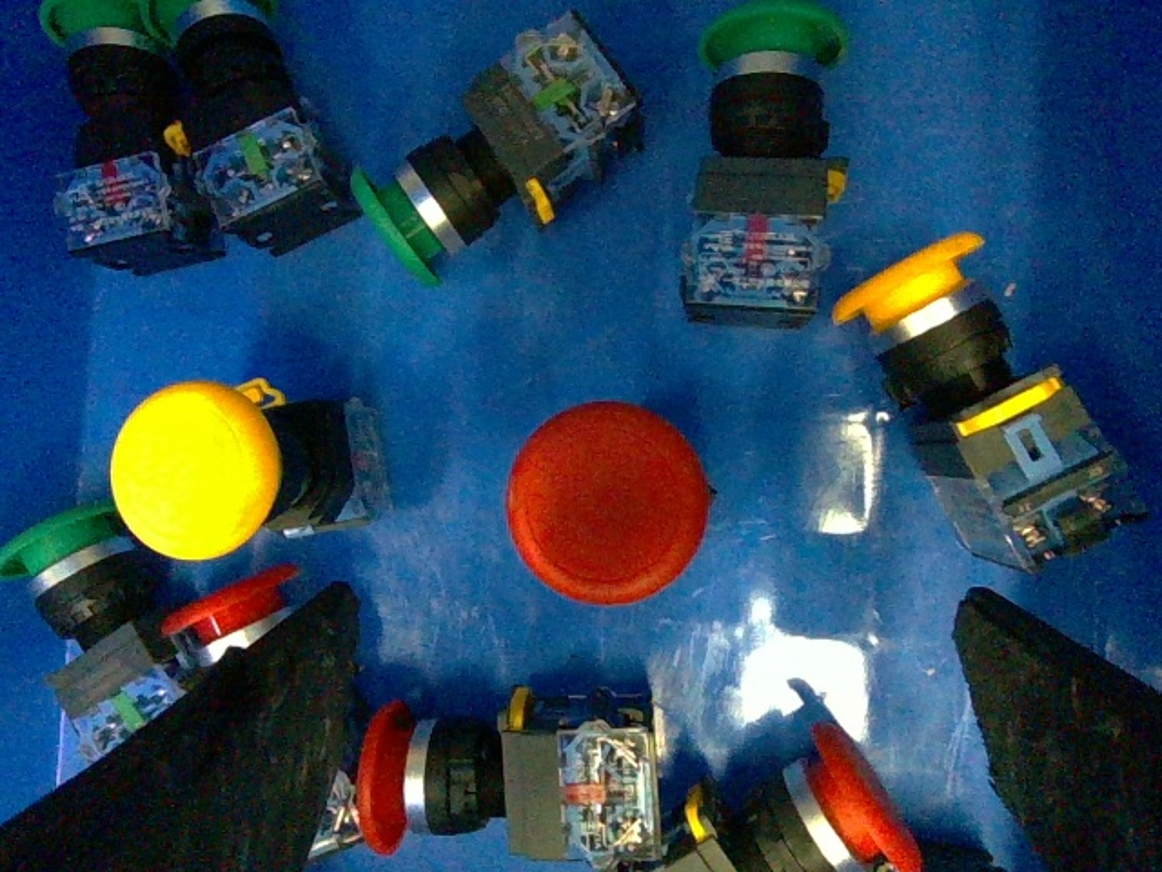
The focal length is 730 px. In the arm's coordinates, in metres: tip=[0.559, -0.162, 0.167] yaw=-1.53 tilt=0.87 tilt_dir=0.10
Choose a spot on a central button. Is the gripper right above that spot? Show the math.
Central button: pixel (605, 500)
Where the gripper would land: (632, 652)
Error right in the picture ≈ -0.006 m
Error up in the picture ≈ 0.022 m
Picture right, in the arm's axes = (cos(yaw), sin(yaw)) = (cos(-1.53), sin(-1.53)) = (0.041, -0.999)
Picture up, in the arm's axes = (-sin(yaw), cos(yaw)) = (0.999, 0.041)
Move = error right * picture right + error up * picture up = -0.006 * (0.041, -0.999) + 0.022 * (0.999, 0.041) = (0.022, 0.007) m
Goal = tip + move = (0.559, -0.162) + (0.022, 0.007) = (0.581, -0.155) m
Distance to move = sqrt(0.022^2 + 0.007^2) = 0.023 m
Lined up (within 0.02 m)? 0.023 >= 0.02, so no
